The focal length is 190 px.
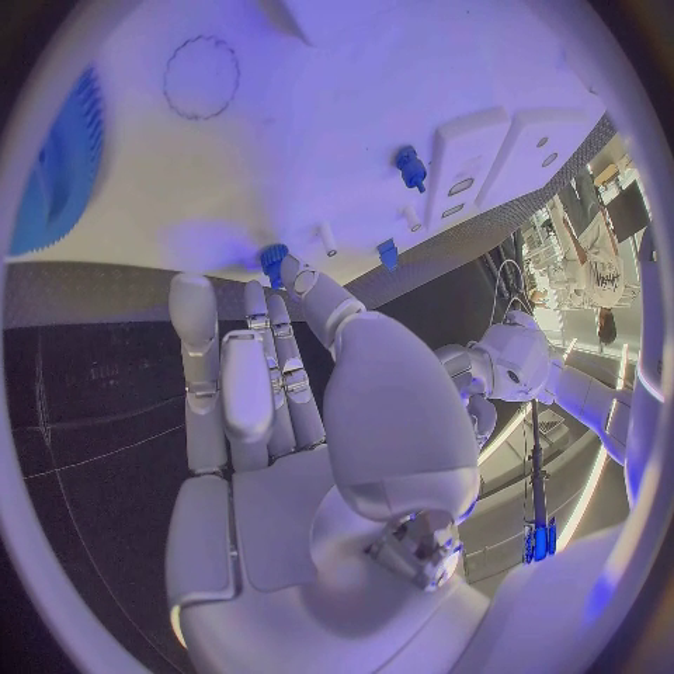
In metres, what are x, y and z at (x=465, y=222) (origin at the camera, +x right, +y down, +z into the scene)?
(0.196, -0.132, 0.217)

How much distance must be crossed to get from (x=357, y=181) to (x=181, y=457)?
0.738 m

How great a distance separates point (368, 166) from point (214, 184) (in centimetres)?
8.2

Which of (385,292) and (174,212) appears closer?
(174,212)

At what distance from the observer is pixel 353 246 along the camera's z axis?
0.181m

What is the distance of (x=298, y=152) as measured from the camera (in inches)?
2.75

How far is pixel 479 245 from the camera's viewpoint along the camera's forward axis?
1.167 ft

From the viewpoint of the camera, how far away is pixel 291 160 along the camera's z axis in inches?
2.85

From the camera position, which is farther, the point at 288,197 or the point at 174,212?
the point at 288,197

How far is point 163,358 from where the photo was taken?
1.625 ft

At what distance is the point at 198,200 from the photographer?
0.066 m

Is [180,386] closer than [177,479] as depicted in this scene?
No

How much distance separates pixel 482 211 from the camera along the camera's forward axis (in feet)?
0.611

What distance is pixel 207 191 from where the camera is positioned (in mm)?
65

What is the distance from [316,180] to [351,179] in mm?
23

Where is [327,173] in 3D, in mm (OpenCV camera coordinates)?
(-2, -70, 88)

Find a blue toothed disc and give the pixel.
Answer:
(63, 170)

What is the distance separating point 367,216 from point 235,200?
10.2cm

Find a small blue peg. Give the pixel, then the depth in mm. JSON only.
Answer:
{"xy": [274, 260], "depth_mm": 126}
